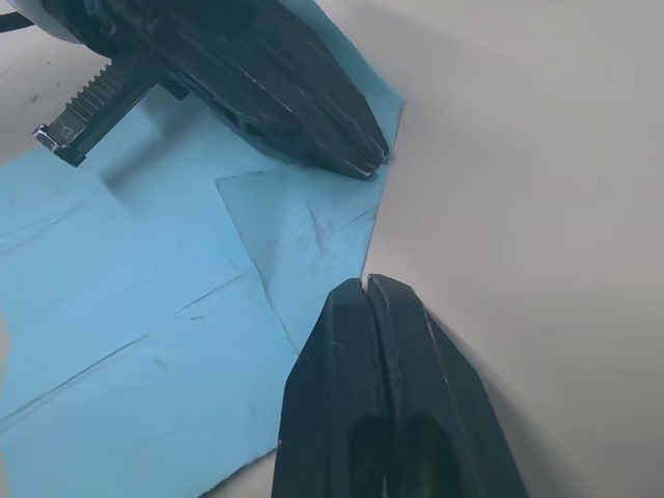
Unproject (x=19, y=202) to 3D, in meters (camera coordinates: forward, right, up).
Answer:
(0.139, -0.109, 0.015)

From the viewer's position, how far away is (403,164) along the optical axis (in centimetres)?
12.2

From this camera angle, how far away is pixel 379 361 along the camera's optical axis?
2.60 inches

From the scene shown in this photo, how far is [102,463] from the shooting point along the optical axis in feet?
0.290

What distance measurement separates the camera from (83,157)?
0.396 feet

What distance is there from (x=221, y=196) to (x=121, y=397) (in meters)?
0.060

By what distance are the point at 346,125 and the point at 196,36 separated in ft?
0.153

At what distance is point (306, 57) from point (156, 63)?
0.046 meters

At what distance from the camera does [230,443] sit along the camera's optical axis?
0.286ft

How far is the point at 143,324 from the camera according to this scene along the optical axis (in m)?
0.106

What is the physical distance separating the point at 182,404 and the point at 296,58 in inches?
3.61

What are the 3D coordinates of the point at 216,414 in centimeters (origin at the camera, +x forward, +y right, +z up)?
(9.2, -2.6, -3.8)

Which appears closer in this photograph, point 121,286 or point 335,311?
point 335,311

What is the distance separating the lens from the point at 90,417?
95 mm

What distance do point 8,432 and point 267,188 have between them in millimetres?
88

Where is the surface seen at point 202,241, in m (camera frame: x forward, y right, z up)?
(0.116, -0.037, 0.001)

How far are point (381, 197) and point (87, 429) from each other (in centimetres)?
9.4

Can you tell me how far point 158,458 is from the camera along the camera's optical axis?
87mm

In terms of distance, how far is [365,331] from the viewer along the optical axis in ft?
0.231

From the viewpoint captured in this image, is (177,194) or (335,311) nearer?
(335,311)
